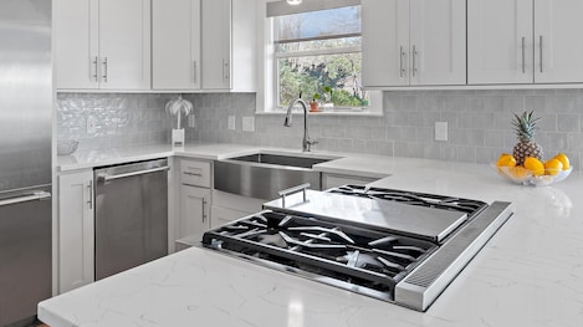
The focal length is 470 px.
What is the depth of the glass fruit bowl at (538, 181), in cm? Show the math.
Endpoints: (497, 171), (572, 171)
True span ≈ 31.6 cm
Apparent span = 572 - 497 = 75 px
Distance from the camera = focal length * true span / apparent span = 470 * 31.6 / 75 = 198.0 cm
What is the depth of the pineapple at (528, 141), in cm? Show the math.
Endpoints: (515, 114), (523, 163)
True span ≈ 22.0 cm
Apparent span = sqrt((523 - 515)^2 + (163 - 114)^2) = 50 px
Distance from the camera = focal length * true span / apparent span = 470 * 22.0 / 50 = 206.8 cm
